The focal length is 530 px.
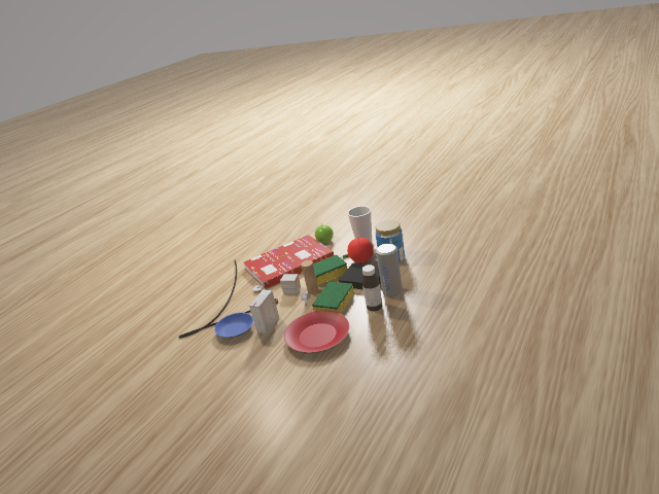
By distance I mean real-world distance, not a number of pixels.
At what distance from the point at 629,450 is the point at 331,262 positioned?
0.86 metres

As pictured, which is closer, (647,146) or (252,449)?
(252,449)

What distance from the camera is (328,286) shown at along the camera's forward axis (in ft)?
4.66

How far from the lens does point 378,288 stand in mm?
1315

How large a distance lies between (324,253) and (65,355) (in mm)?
758

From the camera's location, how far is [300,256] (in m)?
1.61

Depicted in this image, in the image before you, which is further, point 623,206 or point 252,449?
point 623,206

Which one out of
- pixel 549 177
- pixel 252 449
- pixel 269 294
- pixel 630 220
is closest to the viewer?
pixel 252 449

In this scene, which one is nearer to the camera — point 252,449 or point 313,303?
point 252,449

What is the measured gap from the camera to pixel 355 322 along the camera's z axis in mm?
1310

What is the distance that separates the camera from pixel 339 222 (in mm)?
1820

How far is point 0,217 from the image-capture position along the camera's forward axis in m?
2.51

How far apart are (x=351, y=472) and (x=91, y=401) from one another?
0.66 meters

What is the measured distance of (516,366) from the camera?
108.5 cm

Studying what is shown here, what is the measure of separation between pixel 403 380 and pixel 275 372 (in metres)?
0.29

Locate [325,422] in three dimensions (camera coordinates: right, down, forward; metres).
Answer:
(-0.007, 0.344, 1.044)

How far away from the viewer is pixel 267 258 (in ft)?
5.35

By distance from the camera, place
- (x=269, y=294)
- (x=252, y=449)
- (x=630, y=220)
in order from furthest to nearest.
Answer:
(x=630, y=220) > (x=269, y=294) > (x=252, y=449)

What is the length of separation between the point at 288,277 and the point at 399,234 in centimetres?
32.8

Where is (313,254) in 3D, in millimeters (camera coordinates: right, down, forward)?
(-48, 23, 1602)

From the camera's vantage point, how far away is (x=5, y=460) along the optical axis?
1.11 m

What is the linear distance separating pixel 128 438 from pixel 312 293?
579 millimetres

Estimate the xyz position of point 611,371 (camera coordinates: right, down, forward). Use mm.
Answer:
(545, 240, 1031)
